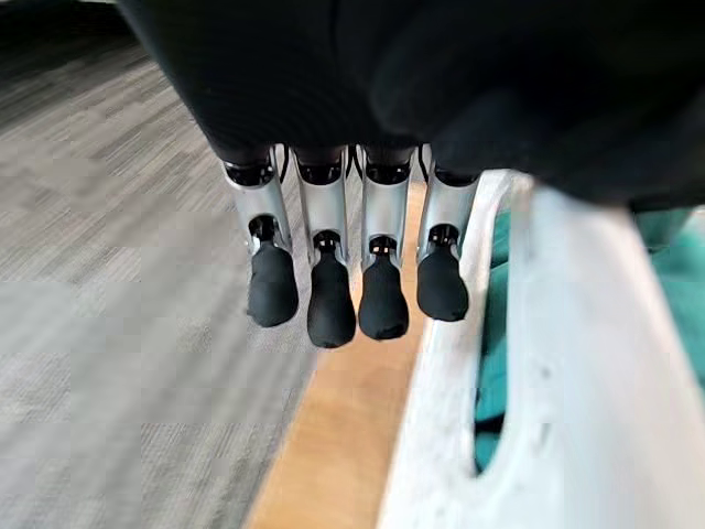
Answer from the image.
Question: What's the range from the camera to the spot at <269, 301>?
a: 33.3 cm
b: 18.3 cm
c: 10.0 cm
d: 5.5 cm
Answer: c

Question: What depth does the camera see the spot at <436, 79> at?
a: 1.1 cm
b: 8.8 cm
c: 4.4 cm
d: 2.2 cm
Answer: c

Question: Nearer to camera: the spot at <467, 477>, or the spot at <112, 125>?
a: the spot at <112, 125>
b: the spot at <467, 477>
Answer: b

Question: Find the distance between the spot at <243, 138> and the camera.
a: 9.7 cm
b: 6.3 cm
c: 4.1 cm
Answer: b

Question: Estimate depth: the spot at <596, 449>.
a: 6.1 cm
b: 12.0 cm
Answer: a

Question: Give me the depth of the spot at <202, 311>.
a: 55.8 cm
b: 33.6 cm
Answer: a

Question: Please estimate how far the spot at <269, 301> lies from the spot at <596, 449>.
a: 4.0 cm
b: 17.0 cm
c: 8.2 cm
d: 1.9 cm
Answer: c

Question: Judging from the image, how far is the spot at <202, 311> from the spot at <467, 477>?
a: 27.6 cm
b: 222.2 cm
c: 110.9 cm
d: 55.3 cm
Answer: d

